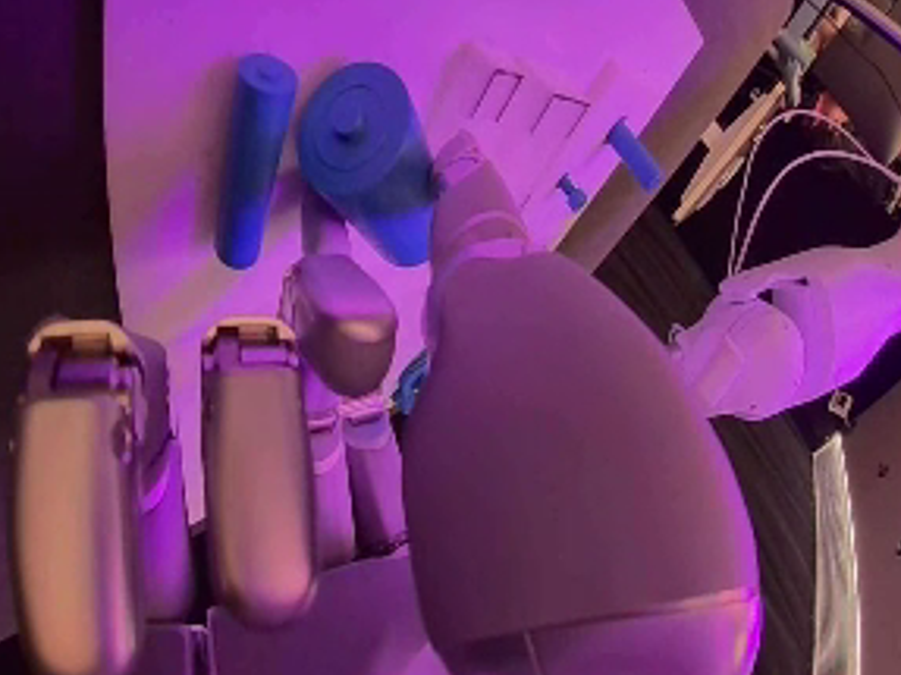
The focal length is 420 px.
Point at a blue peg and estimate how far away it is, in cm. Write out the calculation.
Location: (255, 155)
Edge pixels: (235, 268), (270, 58)
Size in pixels = sqrt((270 - 235)**2 + (268 - 58)**2) = 213 px
Real size ~ 5.0 cm
Depth = focal length * real size / size in pixels = 420 * 5.0 / 213 = 9.9 cm
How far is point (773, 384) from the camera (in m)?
0.302
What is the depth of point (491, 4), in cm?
12.8
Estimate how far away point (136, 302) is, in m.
0.118
